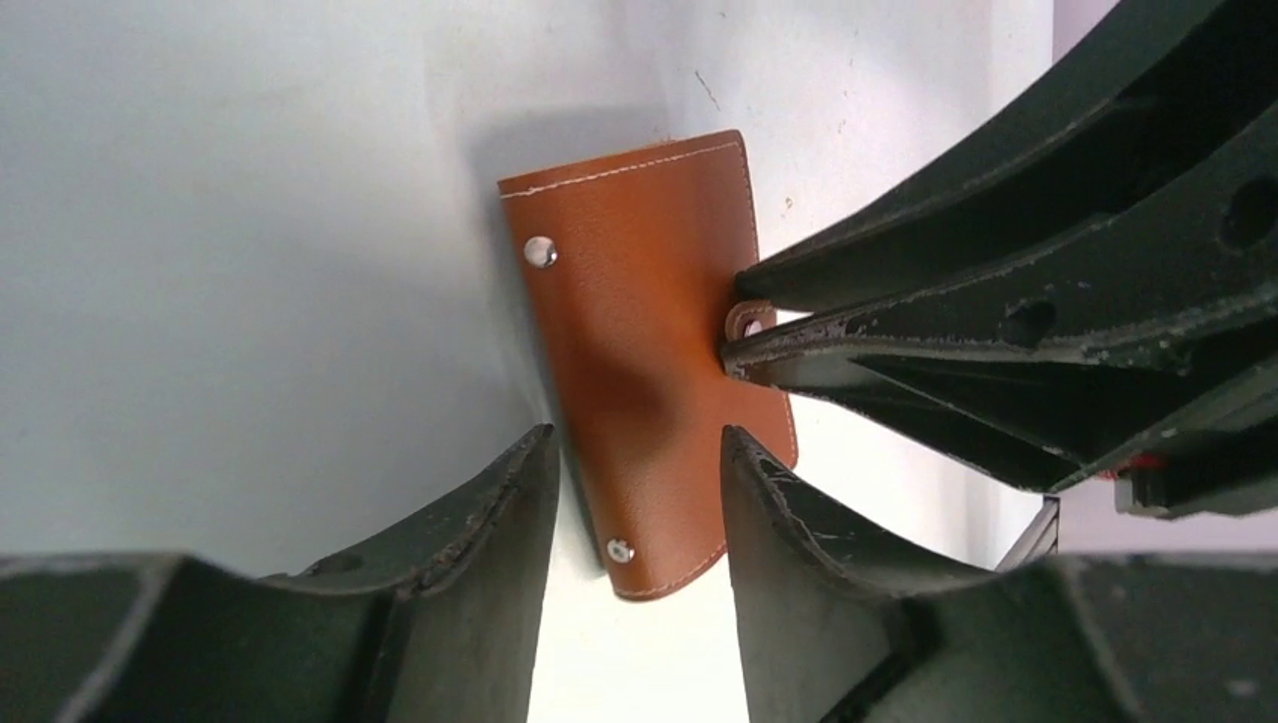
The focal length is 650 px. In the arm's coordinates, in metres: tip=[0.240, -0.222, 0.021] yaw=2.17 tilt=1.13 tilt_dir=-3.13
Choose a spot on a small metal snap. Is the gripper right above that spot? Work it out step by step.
Small metal snap: pixel (538, 247)
Going straight down, the gripper lands at: (629, 440)
Error right in the image: about -0.023 m
Error up in the image: about 0.042 m
Image right, in the arm's axes = (cos(yaw), sin(yaw)) = (cos(2.17), sin(2.17)) = (-0.564, 0.826)
Image up, in the arm's axes = (-sin(yaw), cos(yaw)) = (-0.826, -0.564)
Move = error right * image right + error up * image up = -0.023 * (-0.564, 0.826) + 0.042 * (-0.826, -0.564) = (-0.022, -0.043) m
Goal = tip + move = (0.240, -0.222) + (-0.022, -0.043) = (0.218, -0.265) m
Distance to move = sqrt((-0.022)^2 + (-0.043)^2) = 0.048 m
Lined up (within 0.02 m)? 0.048 >= 0.02, so no
